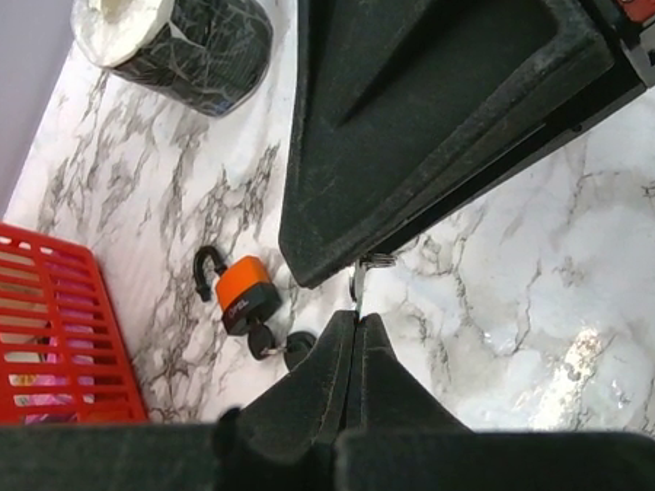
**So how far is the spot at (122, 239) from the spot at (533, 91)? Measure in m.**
0.498 m

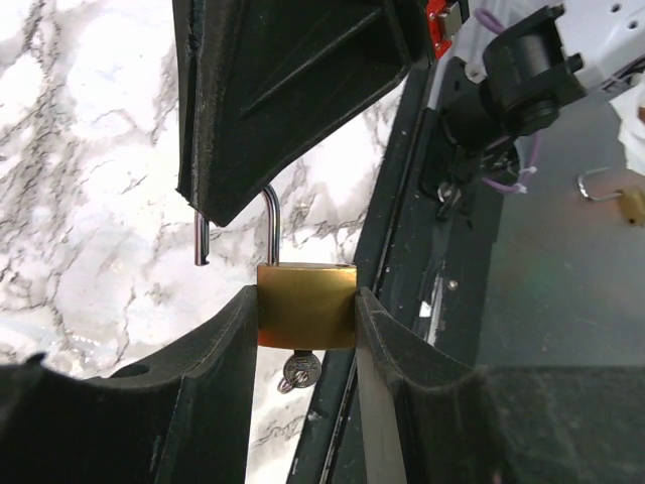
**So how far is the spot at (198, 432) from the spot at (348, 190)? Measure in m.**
0.326 m

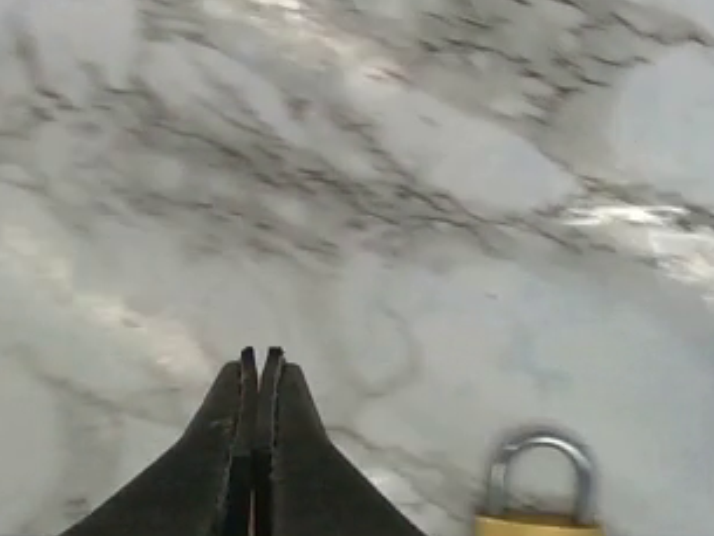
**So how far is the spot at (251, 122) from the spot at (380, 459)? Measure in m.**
0.112 m

